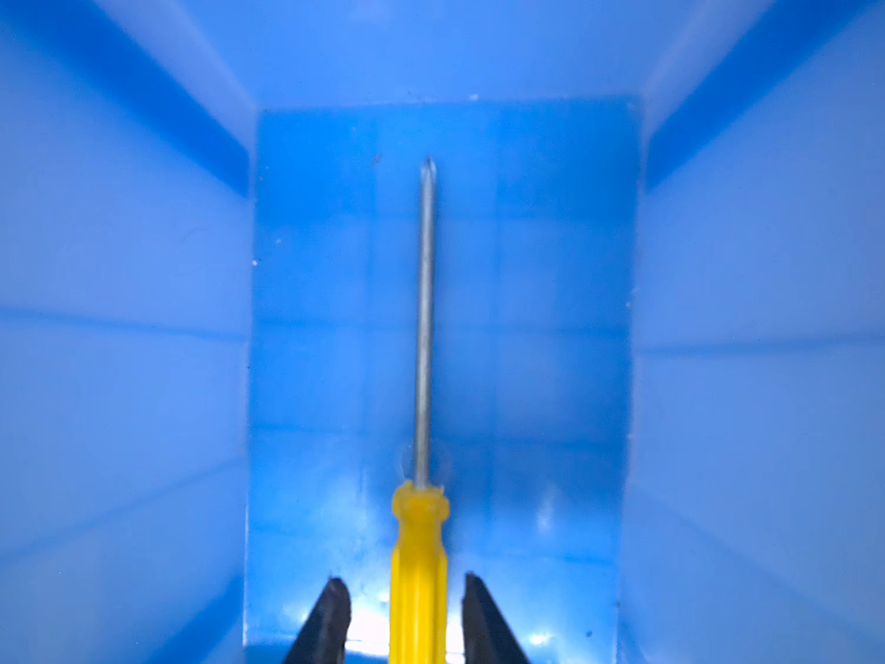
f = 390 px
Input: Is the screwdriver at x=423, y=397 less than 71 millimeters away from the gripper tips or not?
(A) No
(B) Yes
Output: B
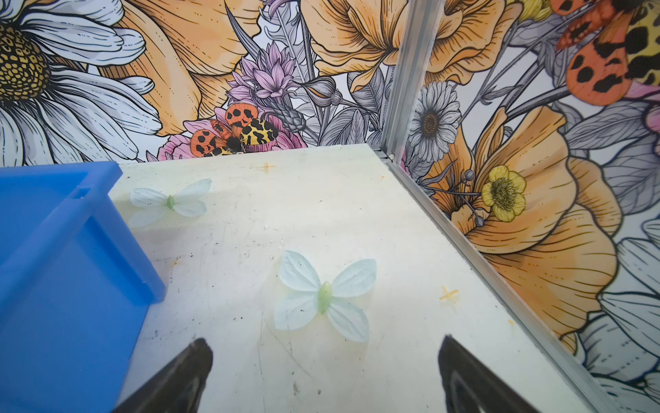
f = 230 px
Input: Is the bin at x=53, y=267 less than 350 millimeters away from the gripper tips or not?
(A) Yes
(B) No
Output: A
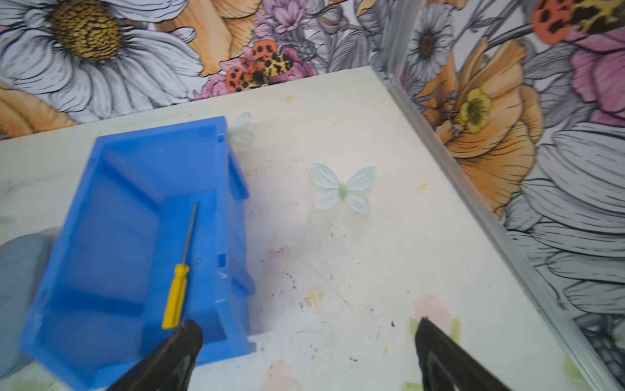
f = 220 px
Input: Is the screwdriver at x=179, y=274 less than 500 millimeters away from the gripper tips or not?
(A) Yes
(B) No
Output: A
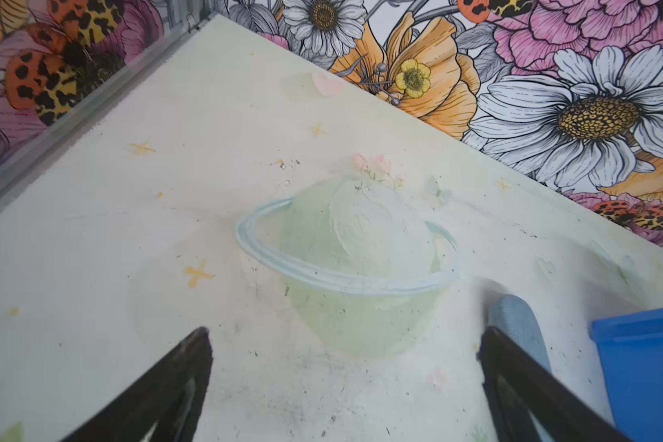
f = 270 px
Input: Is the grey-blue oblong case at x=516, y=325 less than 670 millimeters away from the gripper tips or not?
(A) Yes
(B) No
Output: A
